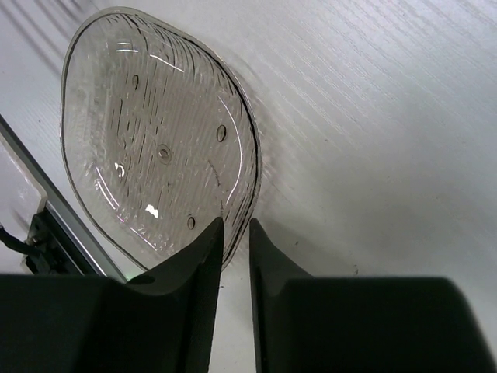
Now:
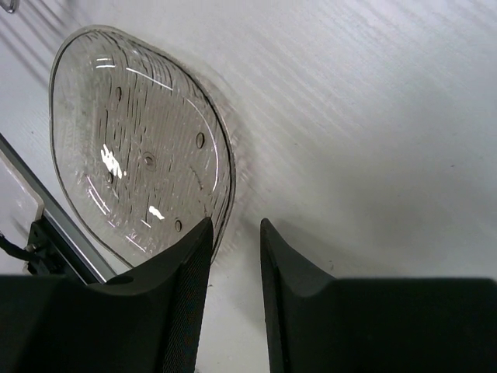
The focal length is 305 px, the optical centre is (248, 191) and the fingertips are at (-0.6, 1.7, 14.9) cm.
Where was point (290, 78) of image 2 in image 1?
[324, 69]
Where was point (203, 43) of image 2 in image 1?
[230, 31]
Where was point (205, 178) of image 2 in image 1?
[224, 173]
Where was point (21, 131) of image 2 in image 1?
[27, 120]
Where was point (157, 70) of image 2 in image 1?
[179, 57]
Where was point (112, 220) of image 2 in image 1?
[121, 214]
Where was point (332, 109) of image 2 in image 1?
[369, 105]
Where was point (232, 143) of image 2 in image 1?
[259, 136]
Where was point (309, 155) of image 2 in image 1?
[340, 153]
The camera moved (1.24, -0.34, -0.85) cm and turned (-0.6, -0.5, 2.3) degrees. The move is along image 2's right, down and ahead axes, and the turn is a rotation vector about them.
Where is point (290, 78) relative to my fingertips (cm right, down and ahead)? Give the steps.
Same point in image 1: (324, 69)
Lens distortion: small
Without the rotation = (324, 69) rotated by (0.6, 0.5, -2.3) degrees = (322, 62)
Shift in x = 322 - 290 = 32 px
Pixels from centre = 322 - 248 = 74 px
Depth = (focal length * move right - pixels from centre * move ahead) / shift = (305 * 1.24 - 74 * (-0.85)) / 32 = (378.2 - (-62.9)) / 32 = 441.1 / 32 = 13.8 cm
Right of the camera = (x - centre x) * depth / focal length = (290 - 248) * 13.8 / 305 = 1.9 cm
Down from the camera = (y - centre y) * depth / focal length = (78 - 191) * 13.8 / 305 = -5.1 cm
Offset = (right, down, depth) - fingertips = (1.9, -5.1, 13.8) - (-0.6, 1.7, 14.9) = (2.5, -6.8, -1.1) cm
Is that point where the fingertips would close? no
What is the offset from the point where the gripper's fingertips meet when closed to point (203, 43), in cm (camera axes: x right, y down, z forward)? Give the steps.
Same point in image 1: (230, 31)
Lens distortion: small
Without the rotation = (230, 31) rotated by (0.6, 0.5, -2.3) degrees = (226, 28)
Shift in x = 226 - 203 = 23 px
Pixels from centre = 226 - 248 = -22 px
Depth = (focal length * move right - pixels from centre * move ahead) / shift = (305 * 1.24 - (-22) * (-0.85)) / 23 = (378.2 - 18.7) / 23 = 359.5 / 23 = 15.6 cm
Right of the camera = (x - centre x) * depth / focal length = (203 - 248) * 15.6 / 305 = -2.3 cm
Down from the camera = (y - centre y) * depth / focal length = (43 - 191) * 15.6 / 305 = -7.6 cm
Offset = (right, down, depth) - fingertips = (-2.3, -7.6, 15.6) - (-0.6, 1.7, 14.9) = (-1.7, -9.3, 0.7) cm
Is that point where the fingertips would close? no
